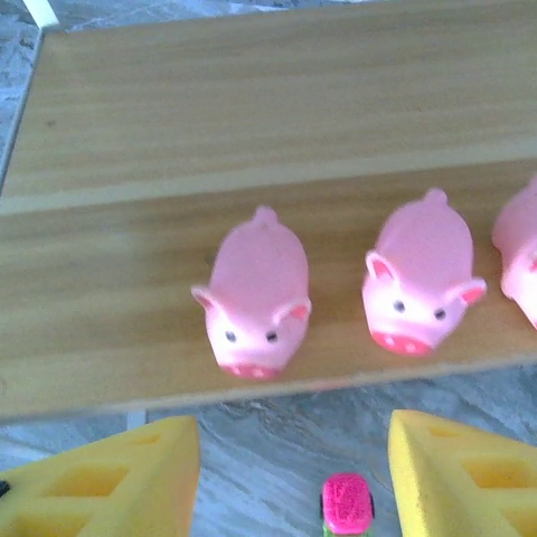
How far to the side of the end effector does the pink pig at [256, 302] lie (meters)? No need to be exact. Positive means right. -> -0.01
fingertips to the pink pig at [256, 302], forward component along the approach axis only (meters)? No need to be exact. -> 0.04
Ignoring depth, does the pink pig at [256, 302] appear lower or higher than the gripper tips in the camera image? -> higher
